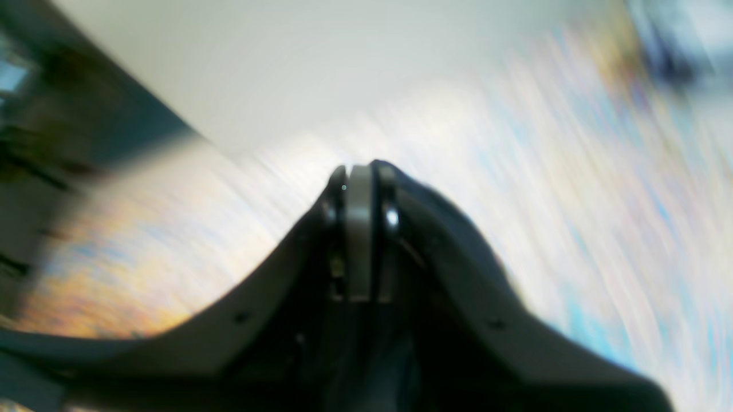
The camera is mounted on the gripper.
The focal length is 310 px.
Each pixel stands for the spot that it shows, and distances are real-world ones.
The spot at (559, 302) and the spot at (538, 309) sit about 2.2 cm from each other.
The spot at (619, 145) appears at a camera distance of 39.2 cm.
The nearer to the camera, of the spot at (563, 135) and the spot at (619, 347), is the spot at (619, 347).
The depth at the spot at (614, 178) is 36.9 cm.
